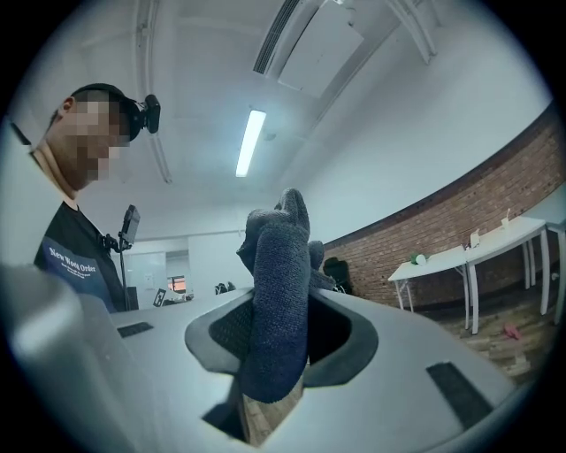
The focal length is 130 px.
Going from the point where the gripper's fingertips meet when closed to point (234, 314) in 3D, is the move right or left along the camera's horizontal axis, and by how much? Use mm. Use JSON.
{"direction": "left", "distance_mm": 22}

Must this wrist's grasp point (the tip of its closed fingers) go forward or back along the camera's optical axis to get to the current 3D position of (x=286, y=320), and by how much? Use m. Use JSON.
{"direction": "back", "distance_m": 0.030}

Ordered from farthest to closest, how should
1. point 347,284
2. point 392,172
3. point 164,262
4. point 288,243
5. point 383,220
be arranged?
1. point 164,262
2. point 347,284
3. point 383,220
4. point 392,172
5. point 288,243

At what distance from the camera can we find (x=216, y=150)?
7.499 feet

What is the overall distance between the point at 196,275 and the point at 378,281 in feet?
10.68

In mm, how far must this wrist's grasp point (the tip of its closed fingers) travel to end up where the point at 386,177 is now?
2177

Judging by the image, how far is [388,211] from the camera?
156.8cm

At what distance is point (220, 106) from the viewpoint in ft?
5.07

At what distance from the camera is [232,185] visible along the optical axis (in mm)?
3089

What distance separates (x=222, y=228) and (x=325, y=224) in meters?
2.19

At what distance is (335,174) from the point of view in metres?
2.32

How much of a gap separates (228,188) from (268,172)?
107.8 centimetres

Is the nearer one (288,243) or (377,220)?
(288,243)

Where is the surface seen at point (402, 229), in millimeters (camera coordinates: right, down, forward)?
(1705, 61, 1510)

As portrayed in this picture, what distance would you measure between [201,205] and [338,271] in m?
3.23

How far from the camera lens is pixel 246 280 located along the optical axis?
251.6cm

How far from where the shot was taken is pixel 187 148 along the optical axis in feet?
6.57

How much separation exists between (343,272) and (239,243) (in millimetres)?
2200

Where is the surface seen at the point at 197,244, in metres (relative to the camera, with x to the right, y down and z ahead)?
(-1.721, 0.395, 2.441)

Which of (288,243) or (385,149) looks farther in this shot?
(385,149)

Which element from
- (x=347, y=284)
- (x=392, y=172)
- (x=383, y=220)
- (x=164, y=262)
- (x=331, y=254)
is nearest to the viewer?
(x=392, y=172)

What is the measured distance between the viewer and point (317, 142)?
2.29m

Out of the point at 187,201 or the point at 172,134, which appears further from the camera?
the point at 187,201

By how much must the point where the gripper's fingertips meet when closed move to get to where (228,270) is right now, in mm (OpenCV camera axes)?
(-1057, 842, 2367)

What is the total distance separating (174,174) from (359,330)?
3.63 m

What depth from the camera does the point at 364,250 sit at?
2.08 meters

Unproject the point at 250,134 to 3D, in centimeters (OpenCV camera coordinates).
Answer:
(-43.3, -125.7, 160.4)
